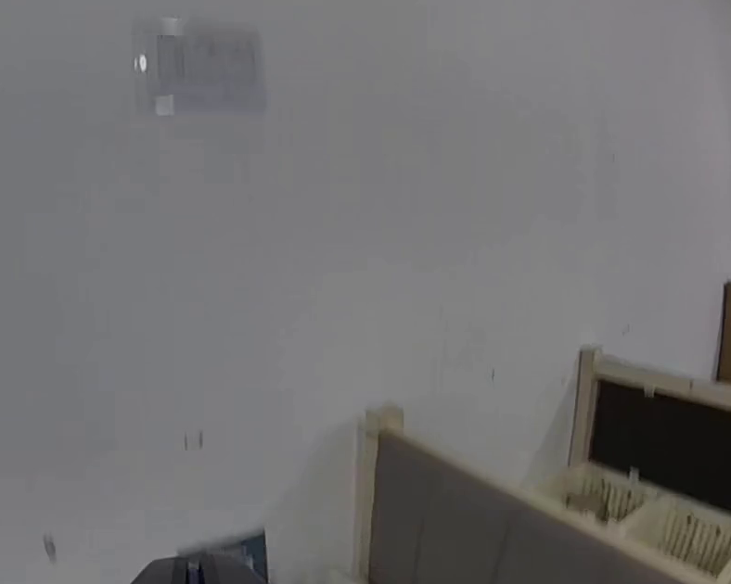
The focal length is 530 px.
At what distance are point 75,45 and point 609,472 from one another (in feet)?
5.146

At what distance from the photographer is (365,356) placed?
104.2 centimetres

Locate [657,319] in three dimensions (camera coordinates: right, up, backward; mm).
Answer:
(1220, -86, -2021)

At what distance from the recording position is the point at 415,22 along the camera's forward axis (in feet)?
3.534

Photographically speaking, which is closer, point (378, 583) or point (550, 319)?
point (378, 583)

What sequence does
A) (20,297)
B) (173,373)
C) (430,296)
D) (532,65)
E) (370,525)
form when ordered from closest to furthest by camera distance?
1. (20,297)
2. (173,373)
3. (370,525)
4. (430,296)
5. (532,65)

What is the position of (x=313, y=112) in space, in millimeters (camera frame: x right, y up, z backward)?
(-83, 326, -931)

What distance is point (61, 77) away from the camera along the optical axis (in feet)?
2.148

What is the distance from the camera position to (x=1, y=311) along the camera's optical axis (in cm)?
62.3

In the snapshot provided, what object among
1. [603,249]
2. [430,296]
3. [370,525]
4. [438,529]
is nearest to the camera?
[438,529]

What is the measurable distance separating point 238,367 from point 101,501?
32.8 cm

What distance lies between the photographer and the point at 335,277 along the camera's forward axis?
0.983 meters

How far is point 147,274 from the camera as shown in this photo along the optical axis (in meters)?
0.761

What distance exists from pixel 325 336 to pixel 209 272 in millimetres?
260

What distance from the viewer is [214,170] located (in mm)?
821

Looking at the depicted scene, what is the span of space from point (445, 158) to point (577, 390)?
80.6 centimetres

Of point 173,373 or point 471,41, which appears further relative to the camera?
point 471,41

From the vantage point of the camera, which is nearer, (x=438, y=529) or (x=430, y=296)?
(x=438, y=529)

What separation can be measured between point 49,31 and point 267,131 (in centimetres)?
39.7

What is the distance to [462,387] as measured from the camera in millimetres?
1238

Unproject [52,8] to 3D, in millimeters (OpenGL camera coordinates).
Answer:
(-440, 452, -633)

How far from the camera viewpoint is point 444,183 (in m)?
1.150

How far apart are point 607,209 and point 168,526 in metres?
1.559
